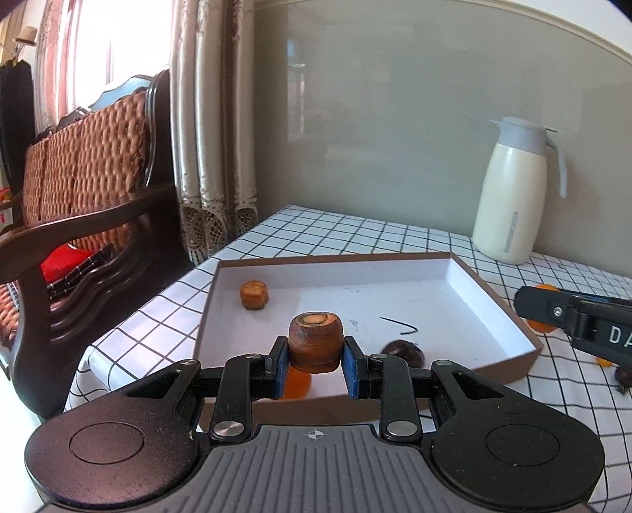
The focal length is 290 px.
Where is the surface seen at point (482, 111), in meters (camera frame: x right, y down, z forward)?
(0.337, -0.326, 0.462)

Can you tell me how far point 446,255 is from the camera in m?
0.40

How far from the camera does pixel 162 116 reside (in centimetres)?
59.8

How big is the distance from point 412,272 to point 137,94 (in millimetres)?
818

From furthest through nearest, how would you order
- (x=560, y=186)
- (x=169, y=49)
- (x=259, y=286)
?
(x=169, y=49) > (x=560, y=186) > (x=259, y=286)

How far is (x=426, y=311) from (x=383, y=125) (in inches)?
16.34

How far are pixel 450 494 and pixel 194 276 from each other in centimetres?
41.7

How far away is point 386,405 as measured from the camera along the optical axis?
0.07 metres

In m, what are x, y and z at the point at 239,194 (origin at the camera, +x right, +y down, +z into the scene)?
(-0.179, -0.183, 0.660)

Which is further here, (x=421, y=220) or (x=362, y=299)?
(x=421, y=220)

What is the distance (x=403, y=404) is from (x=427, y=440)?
0.01 metres

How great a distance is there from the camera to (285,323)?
324 mm

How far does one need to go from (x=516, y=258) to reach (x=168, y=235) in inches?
31.43

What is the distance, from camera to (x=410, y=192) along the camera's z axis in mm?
597

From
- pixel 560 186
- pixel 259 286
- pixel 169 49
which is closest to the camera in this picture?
pixel 259 286

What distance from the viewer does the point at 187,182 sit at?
0.61 meters

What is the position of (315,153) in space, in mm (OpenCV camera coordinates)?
(1, -272, 636)

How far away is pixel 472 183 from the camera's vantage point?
537 millimetres

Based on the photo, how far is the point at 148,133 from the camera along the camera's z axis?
0.62 meters

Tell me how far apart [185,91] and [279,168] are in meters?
0.30

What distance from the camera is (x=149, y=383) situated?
7.6 centimetres

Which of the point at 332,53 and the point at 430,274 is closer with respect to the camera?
the point at 430,274

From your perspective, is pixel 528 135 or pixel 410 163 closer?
pixel 528 135
